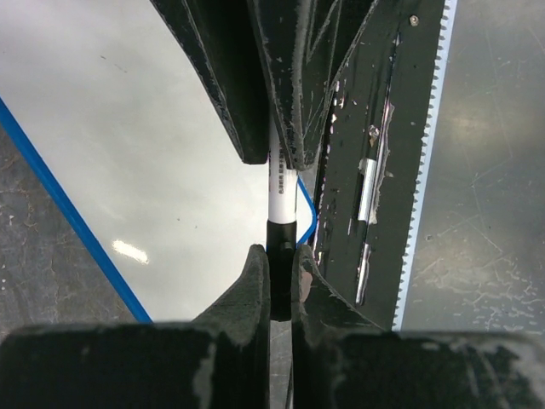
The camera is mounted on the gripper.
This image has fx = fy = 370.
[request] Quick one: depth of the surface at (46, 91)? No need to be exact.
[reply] 202 mm from the camera.
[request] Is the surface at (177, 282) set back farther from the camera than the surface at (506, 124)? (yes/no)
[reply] no
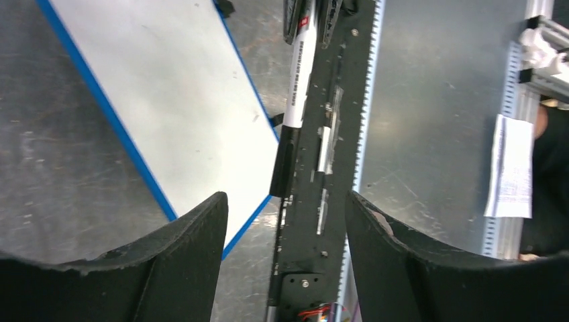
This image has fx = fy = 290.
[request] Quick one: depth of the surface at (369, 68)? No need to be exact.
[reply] 471 mm from the camera.
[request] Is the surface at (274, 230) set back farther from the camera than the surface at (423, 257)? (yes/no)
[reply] yes
